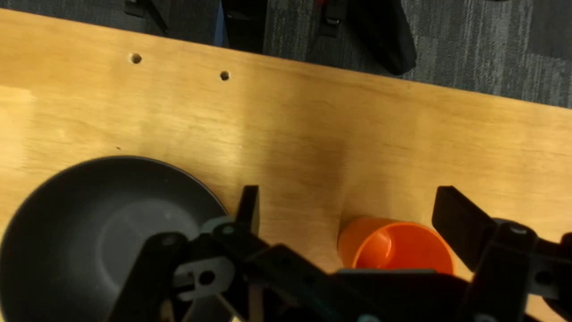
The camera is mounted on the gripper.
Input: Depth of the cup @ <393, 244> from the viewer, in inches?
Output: 12.6 inches
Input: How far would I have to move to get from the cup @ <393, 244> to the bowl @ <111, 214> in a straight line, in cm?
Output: 26.4 centimetres
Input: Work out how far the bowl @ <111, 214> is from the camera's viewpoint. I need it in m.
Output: 0.293 metres
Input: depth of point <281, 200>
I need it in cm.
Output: 31.4 centimetres
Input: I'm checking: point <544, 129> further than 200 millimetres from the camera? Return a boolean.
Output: true
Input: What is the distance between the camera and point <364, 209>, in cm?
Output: 32.0 centimetres
